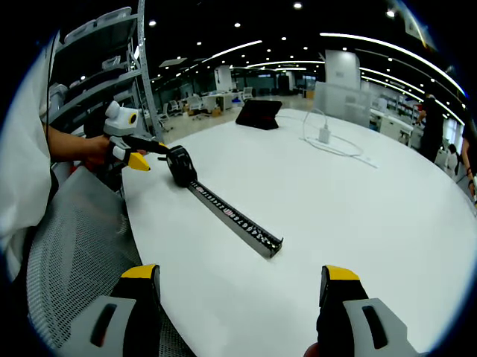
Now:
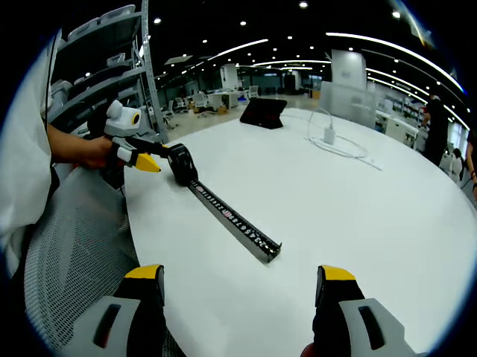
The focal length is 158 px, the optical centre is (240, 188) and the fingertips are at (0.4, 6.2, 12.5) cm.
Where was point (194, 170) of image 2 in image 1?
[193, 171]
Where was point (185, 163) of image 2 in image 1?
[185, 165]
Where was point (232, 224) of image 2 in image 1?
[234, 222]
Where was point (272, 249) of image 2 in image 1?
[274, 245]
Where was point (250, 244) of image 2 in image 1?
[252, 240]
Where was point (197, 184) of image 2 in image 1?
[197, 185]
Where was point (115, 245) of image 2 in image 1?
[115, 247]
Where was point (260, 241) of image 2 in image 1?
[262, 237]
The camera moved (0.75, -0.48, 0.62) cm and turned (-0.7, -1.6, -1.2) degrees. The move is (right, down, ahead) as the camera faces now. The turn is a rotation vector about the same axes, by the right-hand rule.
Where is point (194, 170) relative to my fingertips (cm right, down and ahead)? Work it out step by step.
Match in image 1: (193, 171)
Lens distortion: small
With the camera's turn undone = (193, 171) rotated by (0.7, 1.6, 1.2) degrees = (198, 168)
Shift in x = 198 - 194 = 4 px, too small to triangulate
Depth by eye ≈ 33.3 cm
Right of the camera ≈ -10.2 cm
Down from the camera ≈ -3.9 cm
From the fingertips = (right, down, depth) - fingertips = (-10.2, -3.9, 33.3) - (0.4, 6.2, 12.5) = (-10.6, -10.1, 20.8) cm
Between the fingers? no
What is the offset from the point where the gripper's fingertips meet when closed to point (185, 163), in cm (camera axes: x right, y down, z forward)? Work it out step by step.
Match in image 1: (185, 165)
Lens distortion: small
With the camera's turn undone = (185, 165) rotated by (0.7, 1.6, 1.2) degrees = (190, 162)
Shift in x = 190 - 185 = 5 px, too small to triangulate
Depth by eye ≈ 31.9 cm
Right of the camera ≈ -11.7 cm
Down from the camera ≈ -5.3 cm
From the fingertips = (right, down, depth) - fingertips = (-11.7, -5.3, 31.9) - (0.4, 6.2, 12.5) = (-12.1, -11.5, 19.4) cm
Between the fingers? no
